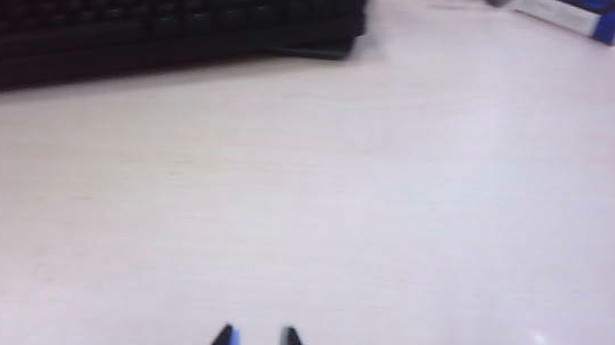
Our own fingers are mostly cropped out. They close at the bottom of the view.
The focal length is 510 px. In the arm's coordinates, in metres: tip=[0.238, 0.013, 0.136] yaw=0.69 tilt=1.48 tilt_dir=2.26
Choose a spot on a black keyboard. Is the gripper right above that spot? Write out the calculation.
Black keyboard: at (142, 3)
Spot straight below the gripper: below the picture
Error right in the picture ≈ -0.121 m
Error up in the picture ≈ 0.318 m
Picture right, in the arm's axes = (cos(yaw), sin(yaw)) = (cos(0.69), sin(0.69)) = (0.771, 0.637)
Picture up, in the arm's axes = (-sin(yaw), cos(yaw)) = (-0.637, 0.771)
Move = error right · picture right + error up · picture up = -0.121 · (0.771, 0.637) + 0.318 · (-0.637, 0.771) = (-0.296, 0.168) m
New position = tip + move = (0.238, 0.013) + (-0.296, 0.168) = (-0.058, 0.181) m
Distance to move = √((-0.296)² + 0.168²) = 0.340 m
Lined up (within 0.02 m)? 0.340 ≥ 0.02, so no
